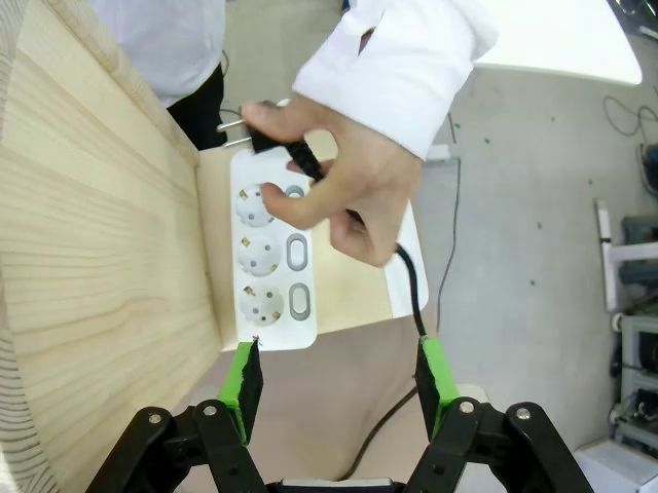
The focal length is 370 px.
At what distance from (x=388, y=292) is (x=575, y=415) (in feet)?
5.455

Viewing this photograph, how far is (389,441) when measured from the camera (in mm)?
401

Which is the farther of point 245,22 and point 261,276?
point 245,22

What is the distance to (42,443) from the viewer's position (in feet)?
0.236

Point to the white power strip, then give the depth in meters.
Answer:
(269, 248), 0.311 meters

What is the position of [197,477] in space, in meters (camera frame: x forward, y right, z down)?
(0.372, -0.164, 0.267)

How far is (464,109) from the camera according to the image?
1433mm

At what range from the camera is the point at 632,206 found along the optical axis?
59.58 inches

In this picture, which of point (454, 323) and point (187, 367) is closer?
point (187, 367)

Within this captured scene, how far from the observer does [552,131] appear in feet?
4.857

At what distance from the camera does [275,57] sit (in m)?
1.345

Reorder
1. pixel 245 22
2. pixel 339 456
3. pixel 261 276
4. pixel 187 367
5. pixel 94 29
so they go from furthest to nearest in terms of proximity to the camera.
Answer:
pixel 245 22
pixel 339 456
pixel 261 276
pixel 187 367
pixel 94 29

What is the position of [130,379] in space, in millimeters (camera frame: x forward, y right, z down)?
(141, -90, 55)

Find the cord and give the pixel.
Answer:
[413, 290]

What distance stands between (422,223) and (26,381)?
137.0 cm

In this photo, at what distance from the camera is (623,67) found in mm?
502

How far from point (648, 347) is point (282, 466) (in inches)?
64.73

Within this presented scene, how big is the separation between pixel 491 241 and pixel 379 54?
1367 mm

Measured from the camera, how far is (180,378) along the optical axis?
207mm

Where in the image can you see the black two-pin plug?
(264, 140)
